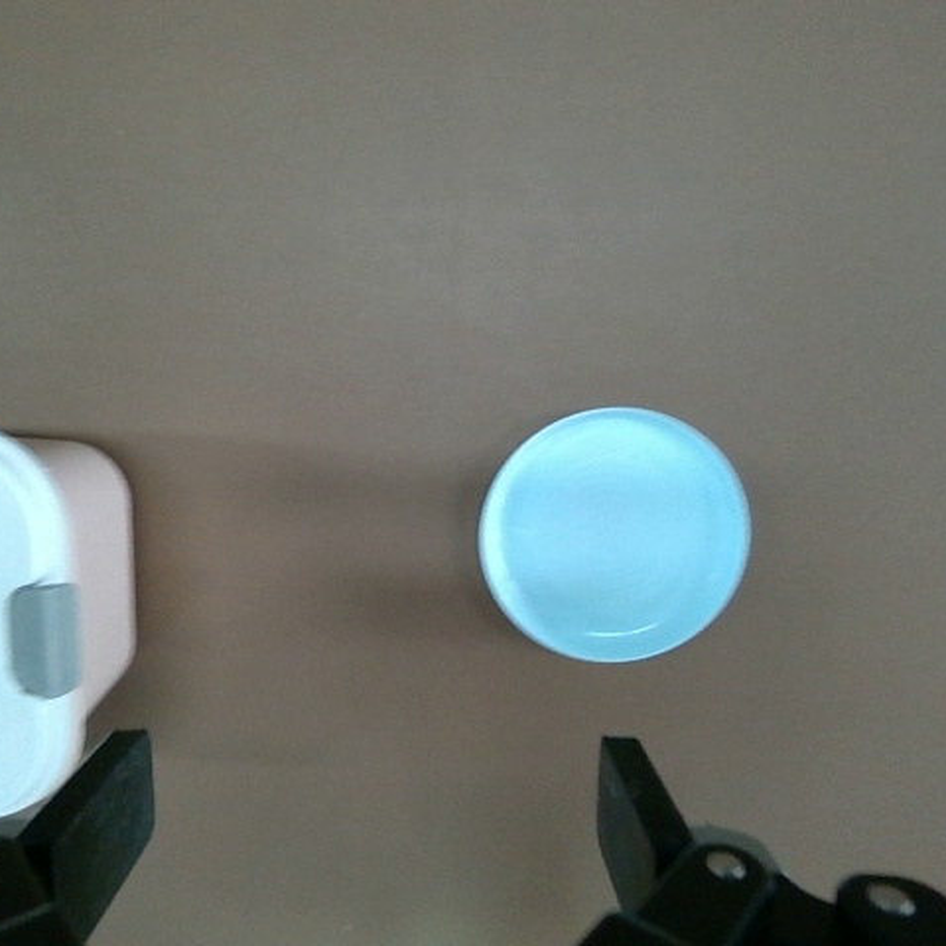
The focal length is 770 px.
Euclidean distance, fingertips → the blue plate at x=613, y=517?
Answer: Approximately 413 mm
